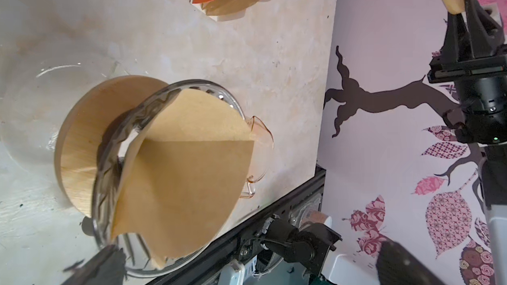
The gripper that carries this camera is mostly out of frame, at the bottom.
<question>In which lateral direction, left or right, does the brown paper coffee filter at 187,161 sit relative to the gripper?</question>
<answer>Left</answer>
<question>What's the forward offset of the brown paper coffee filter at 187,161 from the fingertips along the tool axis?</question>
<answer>9.9 cm</answer>
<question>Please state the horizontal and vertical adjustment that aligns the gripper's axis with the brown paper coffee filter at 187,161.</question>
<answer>4.3 cm left; 3.4 cm down</answer>
